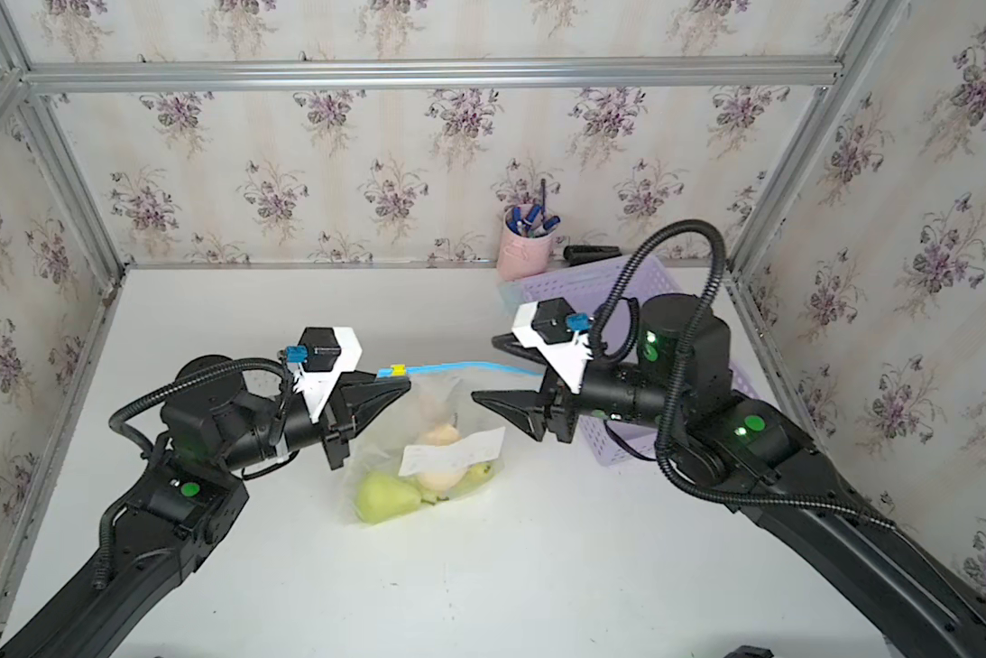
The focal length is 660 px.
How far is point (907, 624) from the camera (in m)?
0.438
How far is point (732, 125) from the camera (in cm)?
106.5
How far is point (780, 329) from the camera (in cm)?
118.2
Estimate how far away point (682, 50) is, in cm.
97.6
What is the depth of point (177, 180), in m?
1.124
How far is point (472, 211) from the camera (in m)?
1.185
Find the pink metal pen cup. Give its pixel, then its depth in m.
(518, 255), 1.150 m
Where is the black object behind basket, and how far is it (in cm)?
(574, 254), 124.9 cm
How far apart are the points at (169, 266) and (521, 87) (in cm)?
71.9
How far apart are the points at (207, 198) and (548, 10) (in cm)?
64.0
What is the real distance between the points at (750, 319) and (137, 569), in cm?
110.4
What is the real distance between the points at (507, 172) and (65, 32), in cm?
70.3
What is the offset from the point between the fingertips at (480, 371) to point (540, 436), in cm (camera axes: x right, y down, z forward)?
5.1, 5.8, -5.3
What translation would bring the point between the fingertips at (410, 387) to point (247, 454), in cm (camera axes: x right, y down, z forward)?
-14.9, 5.6, -5.6
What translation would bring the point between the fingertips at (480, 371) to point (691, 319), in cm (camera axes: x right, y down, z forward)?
15.7, -5.2, -13.9
